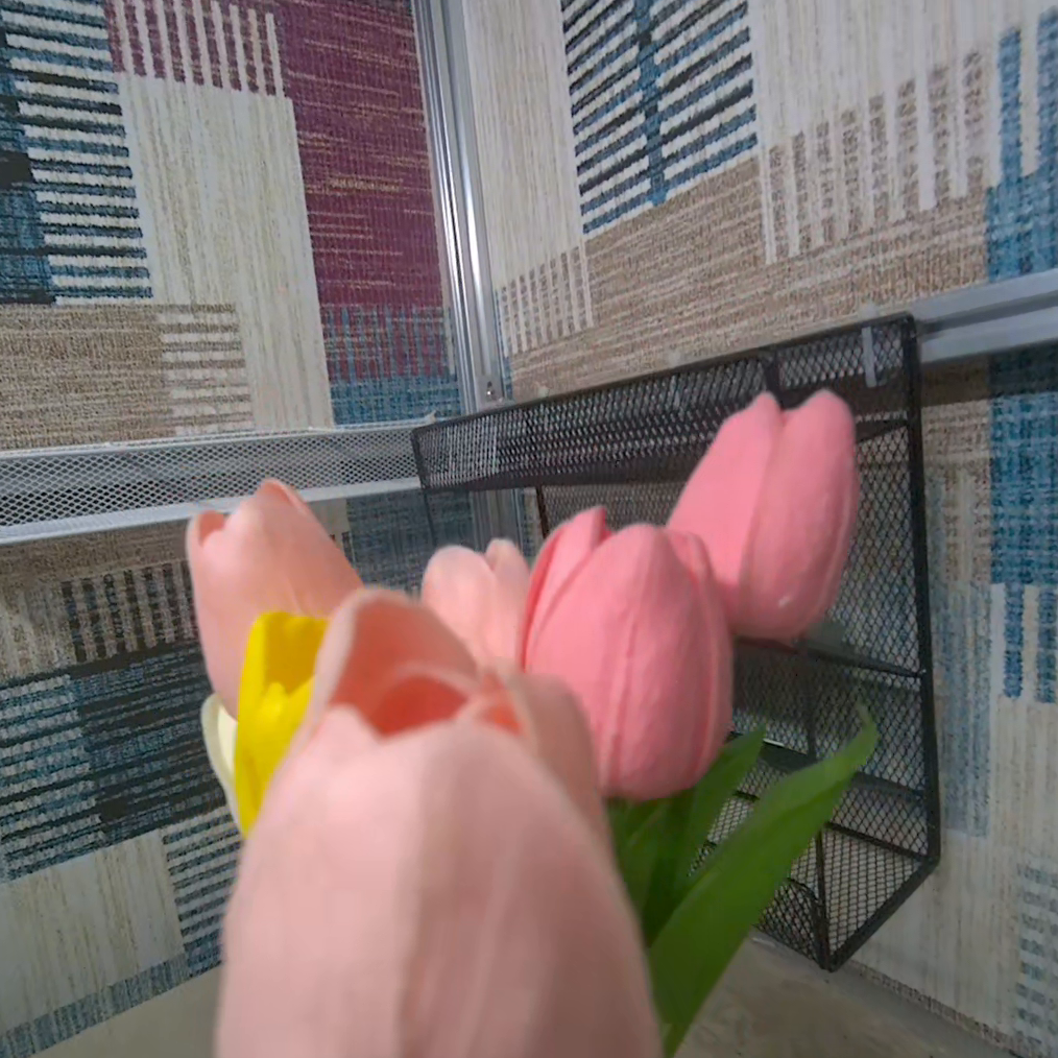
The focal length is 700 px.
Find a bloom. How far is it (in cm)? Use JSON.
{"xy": [265, 559], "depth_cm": 12.2}
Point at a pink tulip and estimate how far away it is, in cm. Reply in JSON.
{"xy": [773, 486], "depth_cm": 12.3}
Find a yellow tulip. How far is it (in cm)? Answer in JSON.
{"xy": [280, 664], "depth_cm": 10.4}
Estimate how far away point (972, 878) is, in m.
0.42
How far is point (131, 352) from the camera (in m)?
0.56
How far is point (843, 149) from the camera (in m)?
0.40
